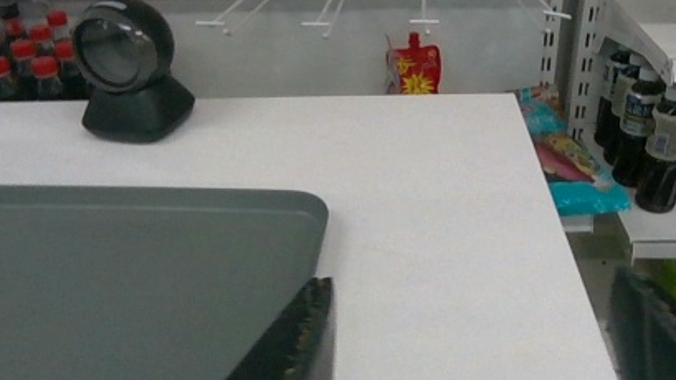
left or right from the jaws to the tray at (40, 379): left
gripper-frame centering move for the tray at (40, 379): left: 24 centimeters / down: 25 centimeters
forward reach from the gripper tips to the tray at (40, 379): 20 centimeters
